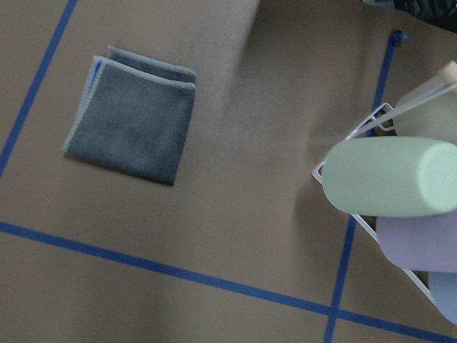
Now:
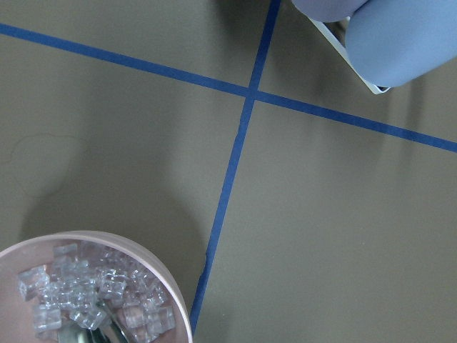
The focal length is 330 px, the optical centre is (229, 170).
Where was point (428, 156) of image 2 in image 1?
out of view
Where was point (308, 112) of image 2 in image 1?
[384, 328]
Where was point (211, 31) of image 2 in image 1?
[297, 255]
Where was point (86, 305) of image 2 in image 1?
out of view
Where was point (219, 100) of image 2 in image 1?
[305, 319]
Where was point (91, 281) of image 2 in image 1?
out of view
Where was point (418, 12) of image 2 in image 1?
out of view
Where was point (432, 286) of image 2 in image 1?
out of view
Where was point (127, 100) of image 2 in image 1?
[219, 321]
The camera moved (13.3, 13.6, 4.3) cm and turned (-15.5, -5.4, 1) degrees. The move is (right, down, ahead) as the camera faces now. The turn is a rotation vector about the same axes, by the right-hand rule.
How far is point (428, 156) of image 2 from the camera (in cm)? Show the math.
Same point in image 1: out of view, so can't triangulate
Depth ≈ 36.2 cm
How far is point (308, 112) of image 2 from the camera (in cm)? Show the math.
Same point in image 1: (384, 328)
Lens distortion: small
With the camera's turn undone = (384, 328) rotated by (15.5, 5.4, -1) degrees = (410, 231)
Disparity in y = 231 − 112 = 119 px
Pixels from centre = 231 − 170 = 61 px
Depth = (focal length × move down − pixels from centre × move ahead) ÷ disparity = (330 × 13.6 − 61 × 4.3) ÷ 119 = (4488 − 262.3) ÷ 119 = 4225.7 ÷ 119 = 35.5 cm
